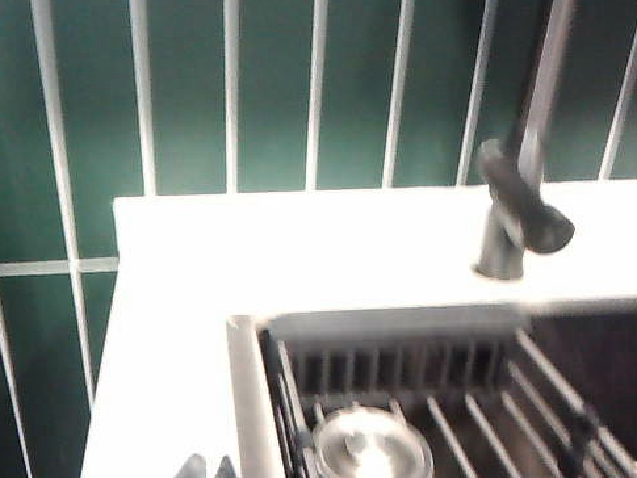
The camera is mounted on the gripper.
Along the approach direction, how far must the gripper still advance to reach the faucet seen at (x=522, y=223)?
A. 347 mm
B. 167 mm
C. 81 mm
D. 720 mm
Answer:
A
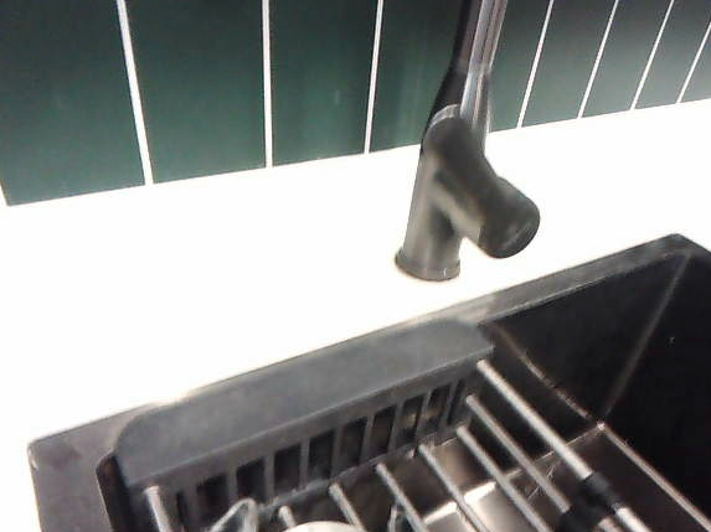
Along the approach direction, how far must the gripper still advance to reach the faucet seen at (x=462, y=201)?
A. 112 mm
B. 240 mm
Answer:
B
